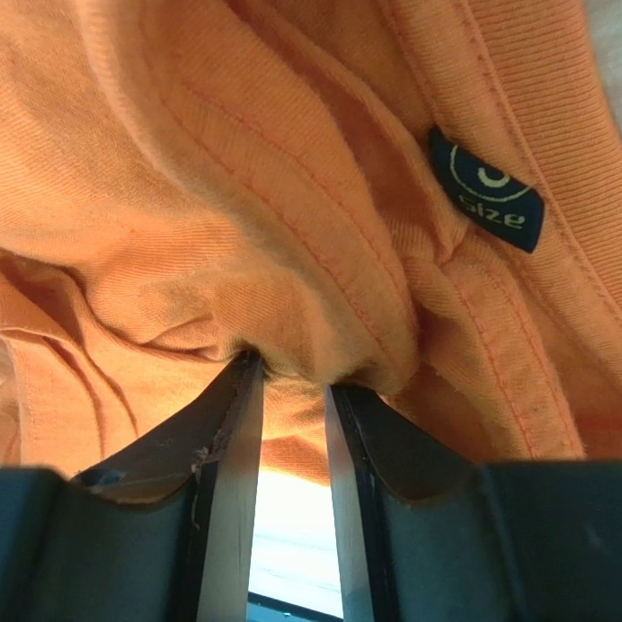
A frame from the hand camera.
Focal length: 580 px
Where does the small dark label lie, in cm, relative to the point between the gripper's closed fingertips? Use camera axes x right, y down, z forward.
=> (3.2, -3.2, -6.0)
